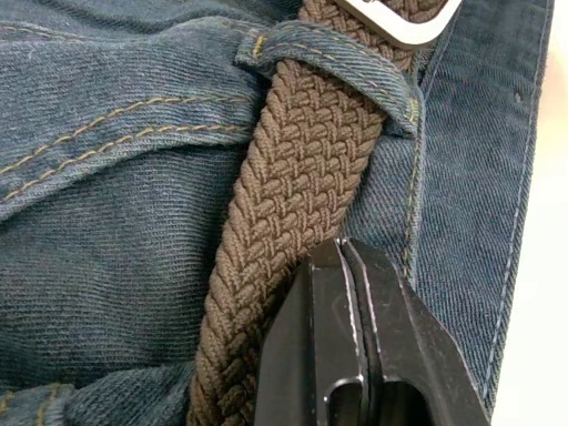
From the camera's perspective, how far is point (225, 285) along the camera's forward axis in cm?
7.9

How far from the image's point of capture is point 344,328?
0.063m

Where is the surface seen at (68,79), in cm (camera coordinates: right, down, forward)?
(-4.4, -2.7, 9.3)

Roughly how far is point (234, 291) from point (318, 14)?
0.208ft

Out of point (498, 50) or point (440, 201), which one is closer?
point (440, 201)

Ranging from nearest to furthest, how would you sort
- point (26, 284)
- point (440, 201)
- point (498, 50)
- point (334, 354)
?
1. point (334, 354)
2. point (26, 284)
3. point (440, 201)
4. point (498, 50)

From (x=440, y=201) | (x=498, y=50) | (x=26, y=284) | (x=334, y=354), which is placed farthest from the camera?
(x=498, y=50)

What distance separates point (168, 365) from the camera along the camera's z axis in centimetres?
8.2

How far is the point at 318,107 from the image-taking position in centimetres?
9.2

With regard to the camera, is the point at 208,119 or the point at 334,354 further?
the point at 208,119

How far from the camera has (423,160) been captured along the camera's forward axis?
4.21 inches

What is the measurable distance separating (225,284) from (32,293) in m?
0.037

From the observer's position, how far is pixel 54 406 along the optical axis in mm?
67

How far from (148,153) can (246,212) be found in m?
0.026

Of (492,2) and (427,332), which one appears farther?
(492,2)

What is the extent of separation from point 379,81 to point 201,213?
4.7cm

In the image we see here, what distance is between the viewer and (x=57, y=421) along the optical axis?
65mm

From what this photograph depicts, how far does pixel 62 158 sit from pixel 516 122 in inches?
4.75

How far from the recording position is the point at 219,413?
0.233 feet

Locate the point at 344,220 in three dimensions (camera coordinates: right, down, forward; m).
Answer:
(0.014, 0.002, 0.097)

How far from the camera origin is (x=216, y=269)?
3.19 inches

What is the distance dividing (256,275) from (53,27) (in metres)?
0.091

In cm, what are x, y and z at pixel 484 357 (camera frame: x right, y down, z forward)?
(4.3, 3.1, 9.0)
